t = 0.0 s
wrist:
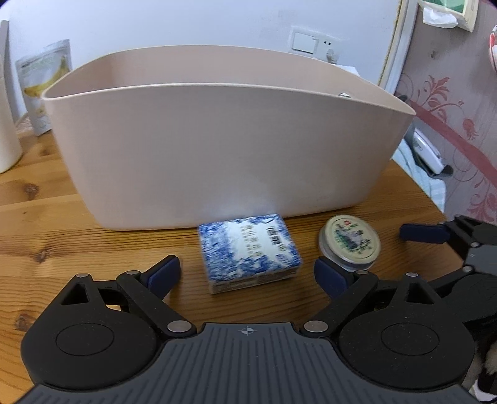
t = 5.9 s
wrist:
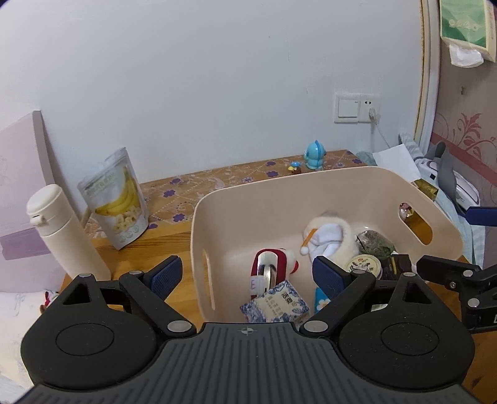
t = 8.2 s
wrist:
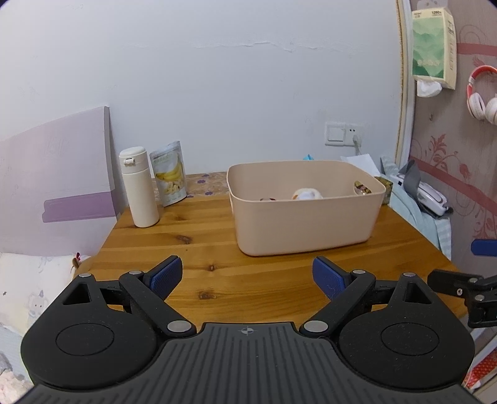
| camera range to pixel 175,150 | 604 mm |
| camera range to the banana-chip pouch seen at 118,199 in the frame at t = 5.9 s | 361 mm |
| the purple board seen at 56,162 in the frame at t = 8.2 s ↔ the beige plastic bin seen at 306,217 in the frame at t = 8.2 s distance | 854 mm |
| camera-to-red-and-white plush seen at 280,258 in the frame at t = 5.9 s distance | 279 mm |
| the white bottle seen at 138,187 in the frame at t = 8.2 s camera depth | 458 mm |
